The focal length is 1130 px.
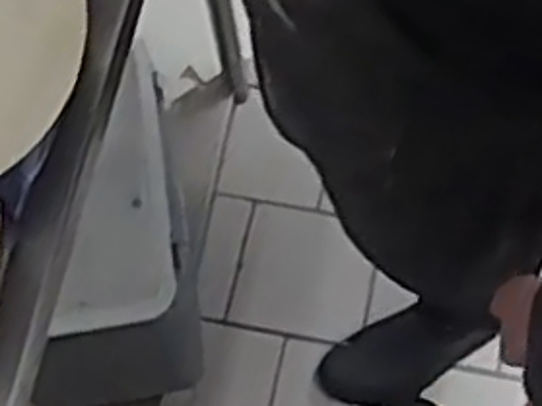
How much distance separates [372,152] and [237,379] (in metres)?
0.779

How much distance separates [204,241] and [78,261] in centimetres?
26.2

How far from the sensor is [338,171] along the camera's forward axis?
885mm

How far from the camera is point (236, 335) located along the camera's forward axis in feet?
5.161

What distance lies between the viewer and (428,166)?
83.7 centimetres

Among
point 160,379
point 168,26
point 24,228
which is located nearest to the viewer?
point 24,228

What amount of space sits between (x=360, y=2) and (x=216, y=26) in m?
0.931

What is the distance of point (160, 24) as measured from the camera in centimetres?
153.6

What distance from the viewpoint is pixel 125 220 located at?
4.884 ft

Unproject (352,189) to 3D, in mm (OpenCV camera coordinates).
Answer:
(65, -11, 902)

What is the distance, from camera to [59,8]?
844 millimetres

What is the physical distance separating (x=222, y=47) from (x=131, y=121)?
0.164m

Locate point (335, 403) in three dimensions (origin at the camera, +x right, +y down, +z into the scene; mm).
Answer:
(86, 267, 1537)

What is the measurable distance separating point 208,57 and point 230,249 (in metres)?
0.285

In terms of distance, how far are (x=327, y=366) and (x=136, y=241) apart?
31.2 cm

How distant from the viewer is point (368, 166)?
33.72 inches

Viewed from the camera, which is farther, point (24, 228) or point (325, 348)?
point (325, 348)

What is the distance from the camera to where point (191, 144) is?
1.619 metres

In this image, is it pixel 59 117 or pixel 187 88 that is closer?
pixel 59 117

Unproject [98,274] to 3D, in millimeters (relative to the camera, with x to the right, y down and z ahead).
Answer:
(-217, 90, 1447)

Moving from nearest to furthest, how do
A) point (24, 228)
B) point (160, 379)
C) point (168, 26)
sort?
point (24, 228)
point (160, 379)
point (168, 26)

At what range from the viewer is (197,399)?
155.9cm

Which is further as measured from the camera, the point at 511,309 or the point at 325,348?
the point at 325,348
